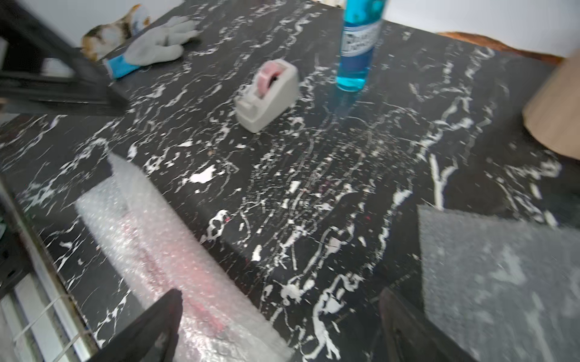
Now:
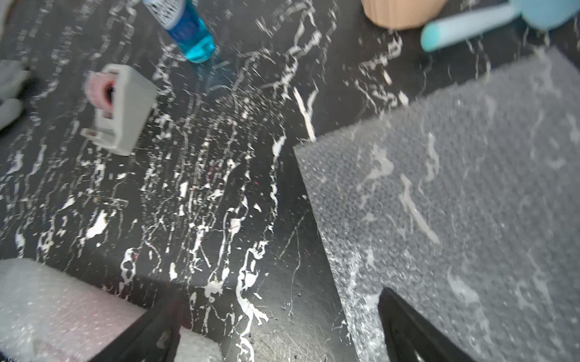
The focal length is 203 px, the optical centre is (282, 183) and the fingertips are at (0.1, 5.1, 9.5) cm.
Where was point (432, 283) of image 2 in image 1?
out of view
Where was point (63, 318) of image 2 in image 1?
[166, 241]
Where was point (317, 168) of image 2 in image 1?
[438, 237]
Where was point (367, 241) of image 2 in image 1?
[478, 341]
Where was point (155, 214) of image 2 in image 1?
[259, 193]
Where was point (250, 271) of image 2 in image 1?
[335, 297]
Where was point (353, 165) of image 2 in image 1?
[479, 255]
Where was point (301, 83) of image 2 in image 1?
[440, 153]
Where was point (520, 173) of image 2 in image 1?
out of view
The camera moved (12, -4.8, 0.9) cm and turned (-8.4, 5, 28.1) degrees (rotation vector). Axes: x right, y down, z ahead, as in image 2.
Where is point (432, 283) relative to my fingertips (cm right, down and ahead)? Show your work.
Same point in image 1: out of view, so can't triangulate
Depth ≈ 19.9 cm
Right of the camera ≈ 14.8 cm
Down from the camera ≈ 9.2 cm
Offset = (right, down, depth) − fingertips = (14.8, 9.2, 19.9) − (0.1, 5.1, 9.5) = (14.7, 4.1, 10.4) cm
Between the fingers? no
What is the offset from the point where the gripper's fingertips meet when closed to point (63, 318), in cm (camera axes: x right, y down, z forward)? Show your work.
Same point in image 1: (166, 241)
Lens distortion: small
Corrected for the turn = (166, 241) rotated by (8.4, -5, -28.1) degrees = (183, 264)
Parallax in x = 183 − 63 = 120 px
Pixels from centre = 183 − 282 = -99 px
Depth = (focal length × move right − pixels from centre × move ahead) / parallax = (203 × 12 − (-99) × 0.9) / 120 = (2436 − (-89.1)) / 120 = 2525.1 / 120 = 21.0 cm
Right of the camera ≈ -22.7 cm
Down from the camera ≈ 13.1 cm
Offset = (right, down, depth) − fingertips = (-22.7, 13.1, 21.0) − (0.1, 5.1, 9.5) = (-22.8, 8.0, 11.5) cm
Between the fingers? no
